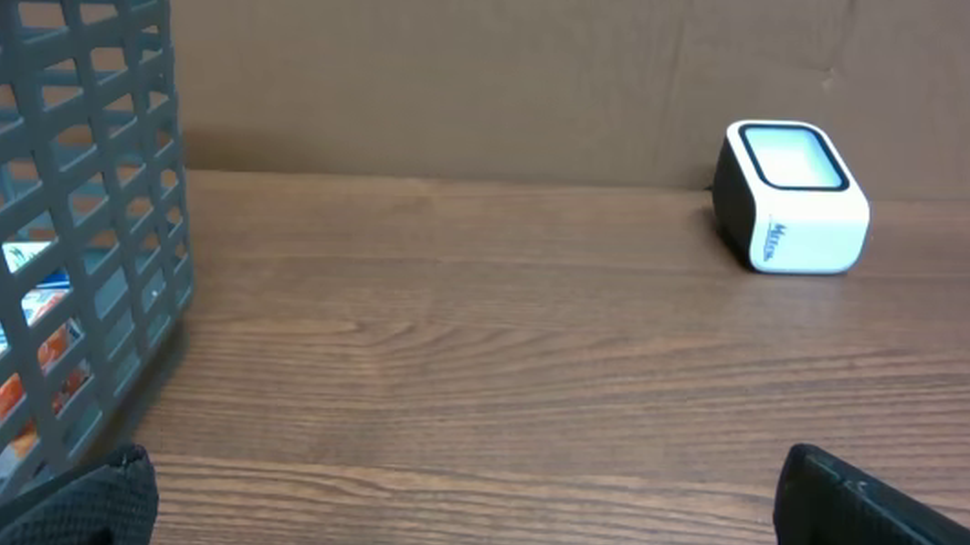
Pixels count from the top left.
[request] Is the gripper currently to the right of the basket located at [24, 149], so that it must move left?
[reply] Yes.
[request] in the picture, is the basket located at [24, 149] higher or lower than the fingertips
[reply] Higher.
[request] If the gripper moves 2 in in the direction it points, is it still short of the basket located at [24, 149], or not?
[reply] Yes.
